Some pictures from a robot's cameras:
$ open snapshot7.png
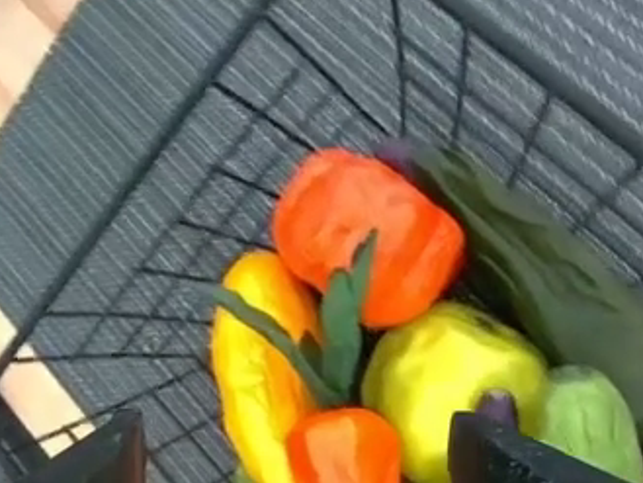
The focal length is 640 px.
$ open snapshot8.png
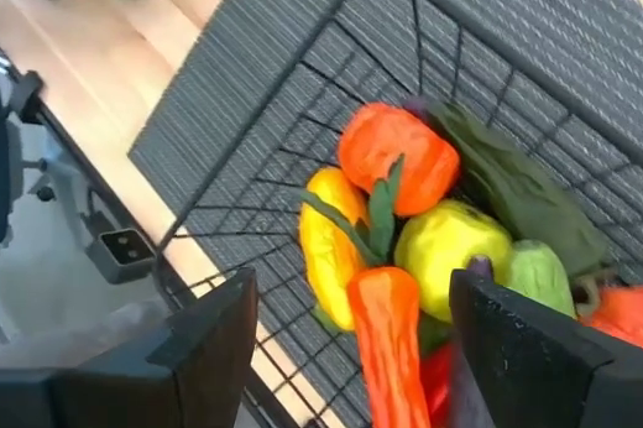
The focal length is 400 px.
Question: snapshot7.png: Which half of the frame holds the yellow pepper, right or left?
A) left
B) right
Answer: B)

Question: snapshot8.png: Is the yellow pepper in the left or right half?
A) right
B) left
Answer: A)

